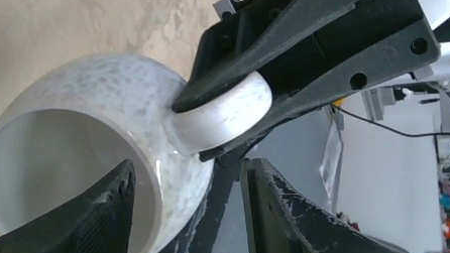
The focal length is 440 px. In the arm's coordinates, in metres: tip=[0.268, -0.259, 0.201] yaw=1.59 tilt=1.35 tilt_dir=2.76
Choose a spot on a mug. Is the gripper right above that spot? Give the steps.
Mug: at (61, 140)
Spot straight below the gripper: (157, 170)
Offset right in the picture ≈ 0.001 m
Offset up in the picture ≈ 0.016 m
Picture right, in the arm's axes = (cos(yaw), sin(yaw)) = (cos(1.59), sin(1.59)) = (-0.019, 1.000)
Picture up, in the arm's axes = (-sin(yaw), cos(yaw)) = (-1.000, -0.019)
Move = offset right × picture right + offset up × picture up = 0.001 × (-0.019, 1.000) + 0.016 × (-1.000, -0.019) = (-0.016, 0.001) m
Target = tip + move = (0.268, -0.259) + (-0.016, 0.001) = (0.252, -0.258) m
Length of the move = √((-0.016)² + 0.001²) = 0.016 m
Lined up (within 0.02 m)? 0.016 < 0.02, so yes
